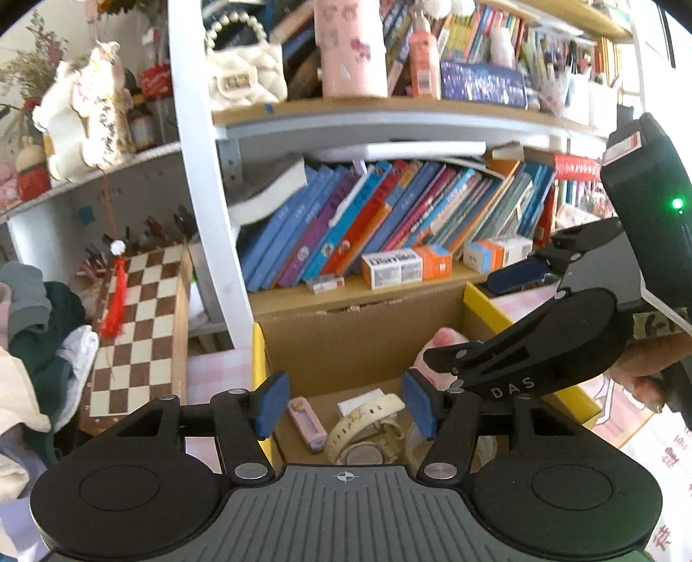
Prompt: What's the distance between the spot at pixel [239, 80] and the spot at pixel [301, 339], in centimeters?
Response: 31.8

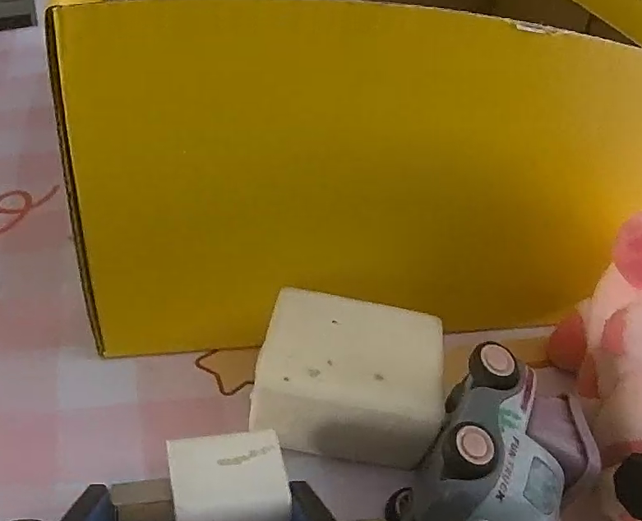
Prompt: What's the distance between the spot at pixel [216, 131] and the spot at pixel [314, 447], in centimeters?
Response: 9.1

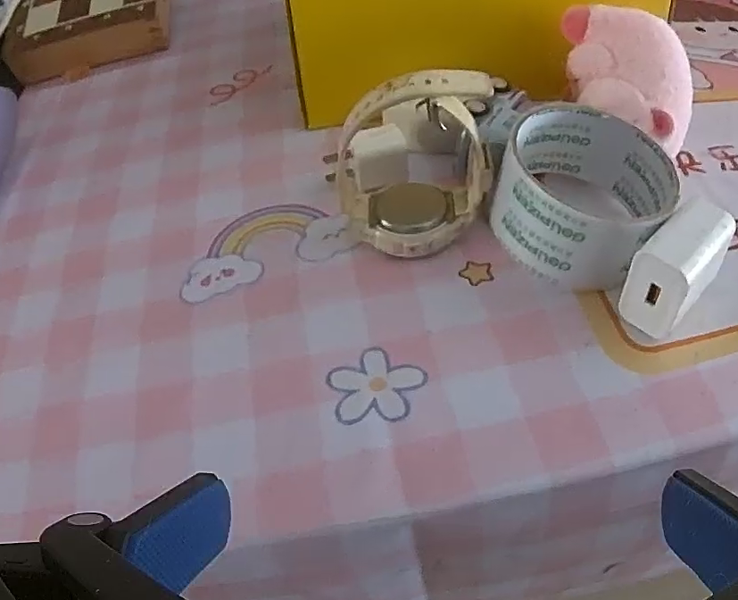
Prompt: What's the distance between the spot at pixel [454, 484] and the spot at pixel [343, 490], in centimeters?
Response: 4.1

